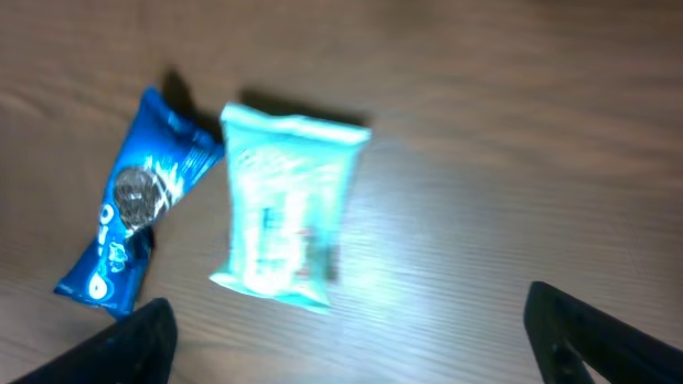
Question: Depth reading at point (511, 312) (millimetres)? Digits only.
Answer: 231

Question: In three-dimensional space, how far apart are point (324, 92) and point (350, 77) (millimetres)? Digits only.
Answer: 18

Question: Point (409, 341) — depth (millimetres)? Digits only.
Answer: 255

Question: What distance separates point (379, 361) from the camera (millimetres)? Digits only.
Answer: 266

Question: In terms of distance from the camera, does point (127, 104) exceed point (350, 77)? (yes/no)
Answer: yes

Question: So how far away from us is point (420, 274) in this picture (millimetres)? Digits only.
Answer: 237

